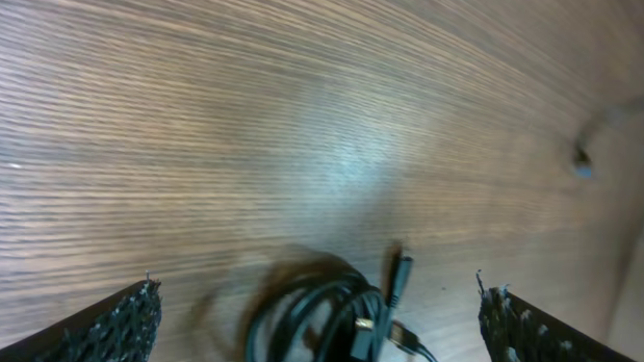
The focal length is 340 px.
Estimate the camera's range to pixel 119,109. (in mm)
131 millimetres
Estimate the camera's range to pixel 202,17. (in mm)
141 millimetres
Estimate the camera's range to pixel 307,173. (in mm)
186 millimetres
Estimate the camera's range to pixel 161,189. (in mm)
146 millimetres
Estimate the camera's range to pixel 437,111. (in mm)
236 millimetres
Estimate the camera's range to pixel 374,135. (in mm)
207 millimetres
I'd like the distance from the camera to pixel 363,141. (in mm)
203 millimetres
